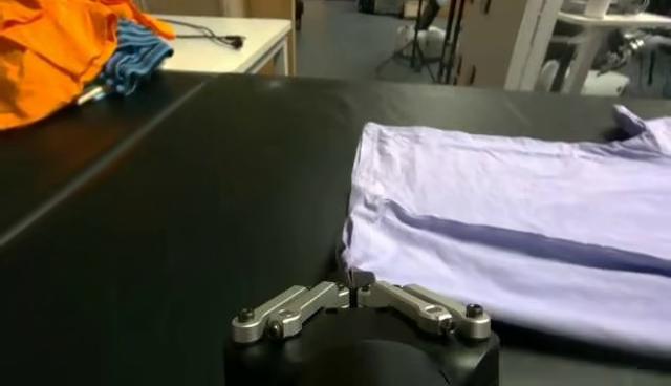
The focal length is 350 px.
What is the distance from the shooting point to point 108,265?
27.0cm

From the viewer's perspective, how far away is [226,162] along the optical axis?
1.303 ft

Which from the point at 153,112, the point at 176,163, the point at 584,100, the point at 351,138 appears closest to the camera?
the point at 176,163

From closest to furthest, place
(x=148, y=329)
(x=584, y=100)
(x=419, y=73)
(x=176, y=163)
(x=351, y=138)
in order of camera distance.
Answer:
(x=148, y=329) → (x=176, y=163) → (x=351, y=138) → (x=584, y=100) → (x=419, y=73)

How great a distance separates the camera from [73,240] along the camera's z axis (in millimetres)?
291

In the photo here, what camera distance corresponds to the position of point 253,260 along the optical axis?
279 mm

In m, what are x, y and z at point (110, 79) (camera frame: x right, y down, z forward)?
(-0.356, -0.182, 0.539)

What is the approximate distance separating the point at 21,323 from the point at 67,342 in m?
0.040

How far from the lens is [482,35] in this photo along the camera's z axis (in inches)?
58.23

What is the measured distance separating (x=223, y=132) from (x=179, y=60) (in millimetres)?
392

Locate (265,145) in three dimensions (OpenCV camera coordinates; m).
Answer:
(-0.088, -0.061, 0.431)

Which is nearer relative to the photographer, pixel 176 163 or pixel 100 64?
pixel 176 163

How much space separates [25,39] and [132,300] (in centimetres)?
47.2

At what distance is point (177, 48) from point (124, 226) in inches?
25.13

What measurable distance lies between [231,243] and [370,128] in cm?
24.1

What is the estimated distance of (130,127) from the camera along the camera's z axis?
0.465 meters

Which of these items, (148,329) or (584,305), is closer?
(148,329)

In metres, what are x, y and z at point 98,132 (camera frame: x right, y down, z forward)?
(-0.315, -0.082, 0.452)

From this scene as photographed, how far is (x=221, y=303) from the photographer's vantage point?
24.5 cm

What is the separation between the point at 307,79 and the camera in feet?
2.054

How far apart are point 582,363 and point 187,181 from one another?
367 mm

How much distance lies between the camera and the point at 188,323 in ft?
0.759
